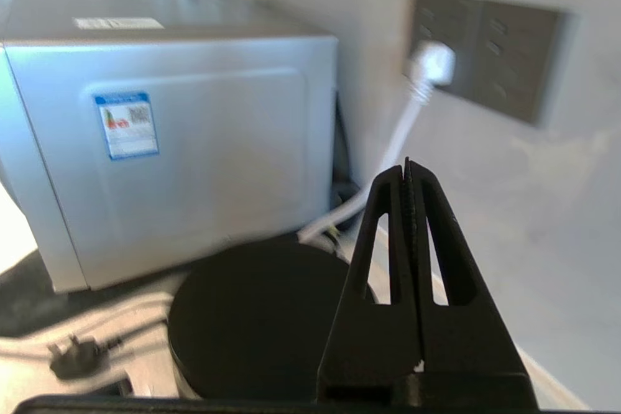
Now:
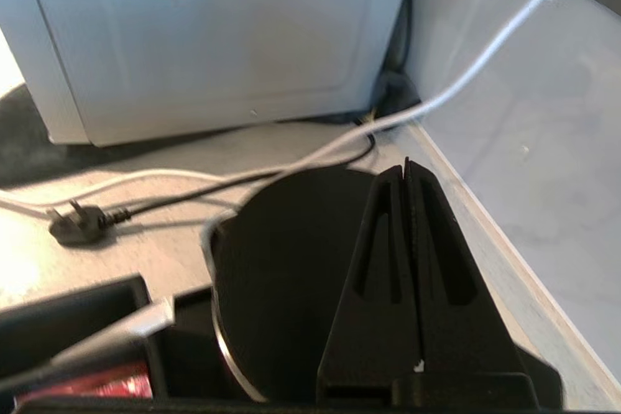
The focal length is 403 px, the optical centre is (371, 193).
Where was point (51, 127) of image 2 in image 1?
[54, 278]
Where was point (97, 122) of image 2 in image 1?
[94, 267]
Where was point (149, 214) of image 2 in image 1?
[139, 338]
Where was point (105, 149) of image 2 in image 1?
[101, 291]
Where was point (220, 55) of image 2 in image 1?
[191, 194]
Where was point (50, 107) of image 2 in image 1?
[55, 259]
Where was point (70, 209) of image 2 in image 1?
[69, 343]
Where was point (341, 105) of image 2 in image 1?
[304, 217]
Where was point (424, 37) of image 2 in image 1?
[359, 150]
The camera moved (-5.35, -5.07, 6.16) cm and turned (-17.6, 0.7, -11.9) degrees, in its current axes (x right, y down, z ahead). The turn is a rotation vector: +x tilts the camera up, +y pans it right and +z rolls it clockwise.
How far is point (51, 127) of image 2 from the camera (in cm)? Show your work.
In image 1: (54, 278)
Lens distortion: small
Without the rotation = (54, 278) rotated by (17.6, -0.7, 11.9) degrees = (45, 85)
Shift in y = 85 − 127 = -42 px
Pixels from centre = 85 − 193 = -108 px
Depth = (focal length × move down − pixels from centre × move ahead) ÷ shift = (403 × (-5.07) − (-108) × 6.16) ÷ (-42) = (-2043.21 − (-665.28)) ÷ (-42) = -1377.93 ÷ (-42) = 32.8 cm
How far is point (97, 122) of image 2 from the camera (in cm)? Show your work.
In image 1: (94, 267)
Lens distortion: small
Without the rotation = (94, 267) rotated by (17.6, -0.7, 11.9) degrees = (86, 82)
Shift in y = 82 − 122 = -40 px
Pixels from centre = 82 − 193 = -111 px
Depth = (focal length × move down − pixels from centre × move ahead) ÷ shift = (403 × (-5.07) − (-111) × 6.16) ÷ (-40) = (-2043.21 − (-683.76)) ÷ (-40) = -1359.45 ÷ (-40) = 34.0 cm
